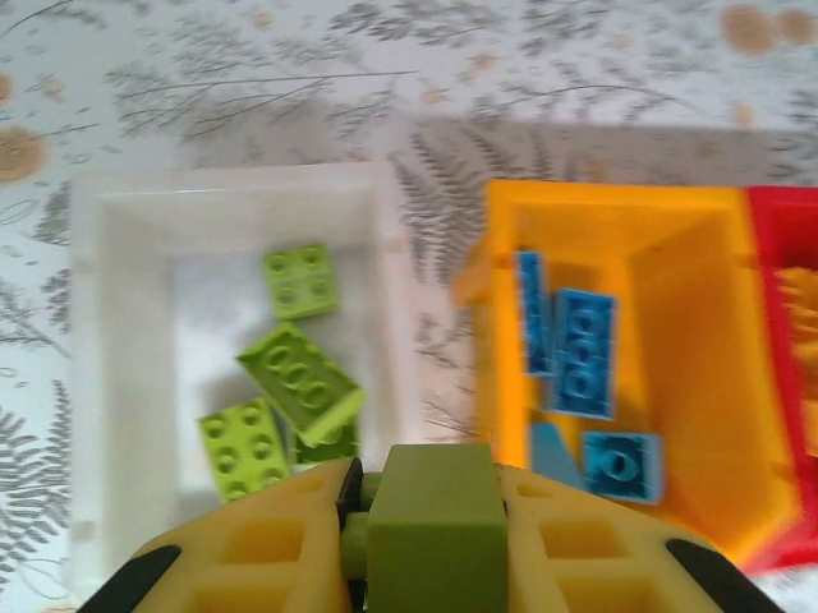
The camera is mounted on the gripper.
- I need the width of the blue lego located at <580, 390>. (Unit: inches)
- Roughly 1.1in.
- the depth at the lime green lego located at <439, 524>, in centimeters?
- The camera is 6.4cm from the lime green lego located at <439, 524>.
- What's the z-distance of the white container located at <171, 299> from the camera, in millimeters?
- Close to 246mm.
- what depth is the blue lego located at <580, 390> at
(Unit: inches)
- Around 9.9in.
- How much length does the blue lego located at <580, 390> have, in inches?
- Somewhere around 2.5in.
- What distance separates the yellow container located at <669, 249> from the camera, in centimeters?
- The yellow container located at <669, 249> sits about 25.7cm away.
